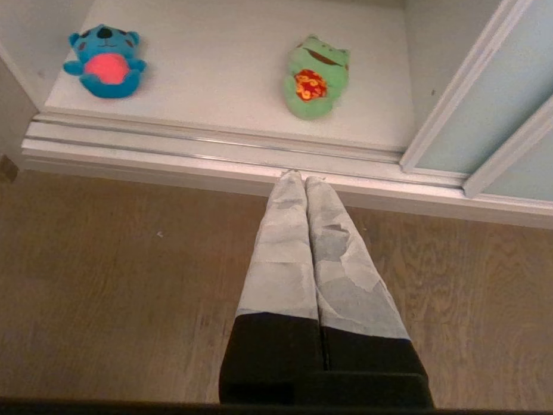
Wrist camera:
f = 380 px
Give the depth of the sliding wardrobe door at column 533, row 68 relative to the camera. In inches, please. 21.0 inches
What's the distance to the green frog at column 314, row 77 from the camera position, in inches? 30.5 inches
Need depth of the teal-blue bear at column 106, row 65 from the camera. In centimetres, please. 74.5 centimetres
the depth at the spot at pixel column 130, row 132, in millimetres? 779 millimetres
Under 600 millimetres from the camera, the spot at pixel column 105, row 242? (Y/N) N
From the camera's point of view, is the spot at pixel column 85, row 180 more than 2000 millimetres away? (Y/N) N
